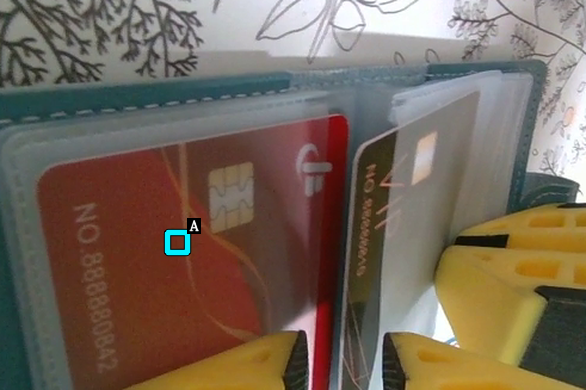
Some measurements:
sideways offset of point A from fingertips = left: 0.025 metres
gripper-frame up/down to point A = up: 0.035 metres
